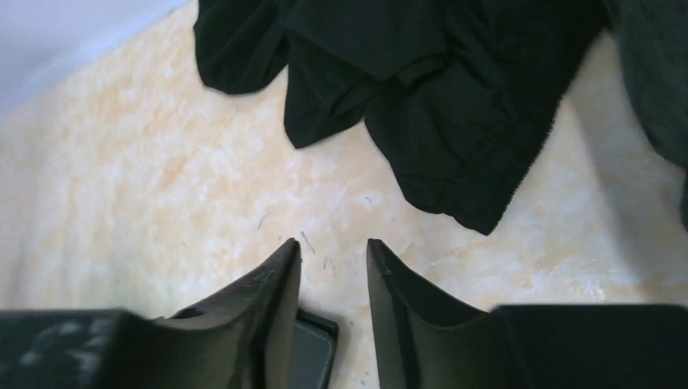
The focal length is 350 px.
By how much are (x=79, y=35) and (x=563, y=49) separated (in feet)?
2.161

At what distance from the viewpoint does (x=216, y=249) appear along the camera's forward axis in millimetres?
352

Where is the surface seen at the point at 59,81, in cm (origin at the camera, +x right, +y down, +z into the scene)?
(-47.8, -19.4, 58.2)

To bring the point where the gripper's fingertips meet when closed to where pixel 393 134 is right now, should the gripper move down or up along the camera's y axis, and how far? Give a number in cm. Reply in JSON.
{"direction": "up", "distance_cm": 6.7}

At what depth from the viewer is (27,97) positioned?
616 mm

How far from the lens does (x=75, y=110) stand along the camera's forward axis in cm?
53.6

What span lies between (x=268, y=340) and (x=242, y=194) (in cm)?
28.7

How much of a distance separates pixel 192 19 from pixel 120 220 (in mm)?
280

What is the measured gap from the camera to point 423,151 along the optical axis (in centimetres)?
24.3

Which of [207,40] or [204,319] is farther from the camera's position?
[207,40]

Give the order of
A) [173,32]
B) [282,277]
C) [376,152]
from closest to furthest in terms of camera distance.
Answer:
[282,277], [376,152], [173,32]

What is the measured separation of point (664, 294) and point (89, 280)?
545 mm

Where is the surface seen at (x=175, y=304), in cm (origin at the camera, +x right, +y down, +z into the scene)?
(-17.2, 11.0, 35.6)

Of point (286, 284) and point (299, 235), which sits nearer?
point (286, 284)

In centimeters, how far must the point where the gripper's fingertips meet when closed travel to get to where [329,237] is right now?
15.5

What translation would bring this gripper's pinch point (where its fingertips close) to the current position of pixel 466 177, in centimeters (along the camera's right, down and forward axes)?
(8.7, -3.4, 8.9)

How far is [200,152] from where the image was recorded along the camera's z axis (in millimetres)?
395

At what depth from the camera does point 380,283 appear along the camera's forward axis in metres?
0.106

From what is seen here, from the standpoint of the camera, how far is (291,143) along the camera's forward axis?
1.101 ft

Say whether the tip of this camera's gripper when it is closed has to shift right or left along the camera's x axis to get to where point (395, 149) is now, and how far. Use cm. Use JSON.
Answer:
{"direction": "right", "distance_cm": 4.1}

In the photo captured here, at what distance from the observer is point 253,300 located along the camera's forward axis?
3.23 inches

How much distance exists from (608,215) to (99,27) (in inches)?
26.91

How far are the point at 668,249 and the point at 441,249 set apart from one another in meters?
0.133

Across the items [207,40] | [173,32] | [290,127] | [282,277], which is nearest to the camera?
[282,277]

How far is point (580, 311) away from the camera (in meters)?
0.034

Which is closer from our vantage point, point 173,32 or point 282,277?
point 282,277

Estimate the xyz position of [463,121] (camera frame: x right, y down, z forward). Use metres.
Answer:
(0.078, -0.050, 0.229)
